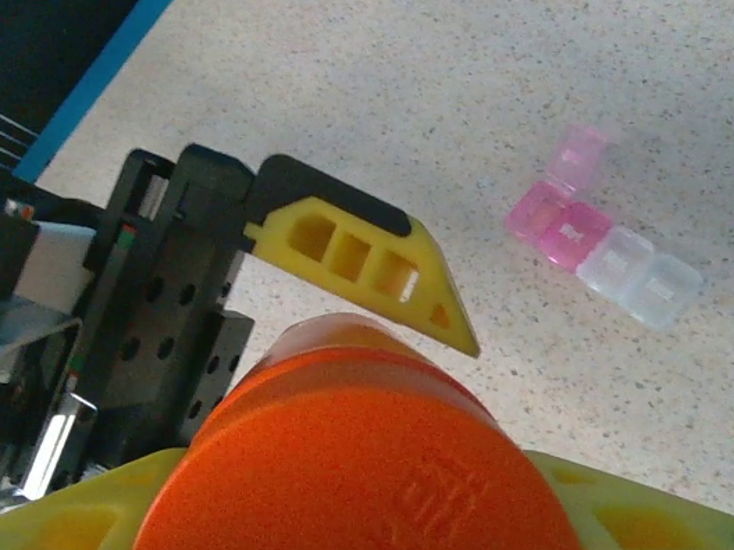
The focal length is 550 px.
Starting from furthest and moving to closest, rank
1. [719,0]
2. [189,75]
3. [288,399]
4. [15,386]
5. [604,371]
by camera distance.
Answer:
[189,75] → [719,0] → [604,371] → [15,386] → [288,399]

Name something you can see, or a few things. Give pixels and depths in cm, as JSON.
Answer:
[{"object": "containers", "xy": [602, 239], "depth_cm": 33.0}]

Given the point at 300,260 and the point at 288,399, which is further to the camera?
the point at 300,260

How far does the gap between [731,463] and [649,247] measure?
122 millimetres

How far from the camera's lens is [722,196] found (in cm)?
33.2

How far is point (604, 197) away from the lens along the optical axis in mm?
360

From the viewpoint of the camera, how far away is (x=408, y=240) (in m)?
0.13

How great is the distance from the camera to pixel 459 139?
0.42 metres

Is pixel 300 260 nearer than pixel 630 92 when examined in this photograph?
Yes

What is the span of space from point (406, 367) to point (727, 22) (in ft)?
1.35

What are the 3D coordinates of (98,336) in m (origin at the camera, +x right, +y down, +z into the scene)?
(-0.072, 0.017, 0.143)

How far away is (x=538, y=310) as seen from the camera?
355 mm

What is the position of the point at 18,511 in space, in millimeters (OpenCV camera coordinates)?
(-45, 30, 67)

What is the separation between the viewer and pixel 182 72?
1.885ft

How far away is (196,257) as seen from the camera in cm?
15.7

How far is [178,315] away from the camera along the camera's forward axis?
0.16 m

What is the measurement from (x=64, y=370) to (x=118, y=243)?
0.04 meters
